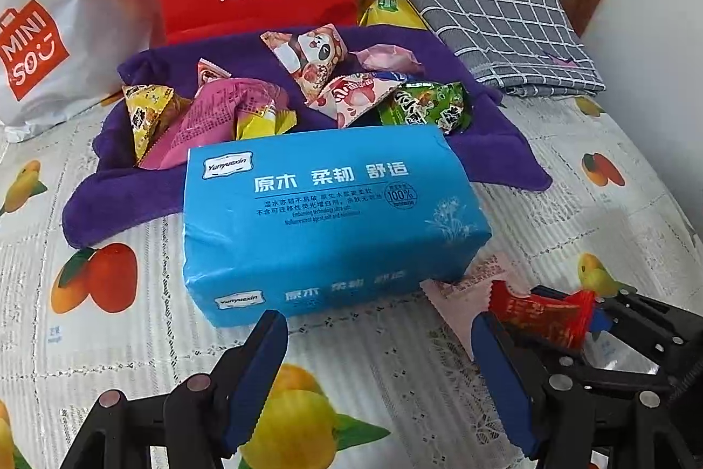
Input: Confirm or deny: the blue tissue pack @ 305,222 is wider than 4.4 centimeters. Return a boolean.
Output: True
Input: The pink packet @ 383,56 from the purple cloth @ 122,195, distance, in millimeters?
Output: 264 millimeters
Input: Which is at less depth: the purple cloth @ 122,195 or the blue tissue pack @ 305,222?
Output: The blue tissue pack
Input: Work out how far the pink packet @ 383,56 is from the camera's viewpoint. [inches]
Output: 11.8 inches
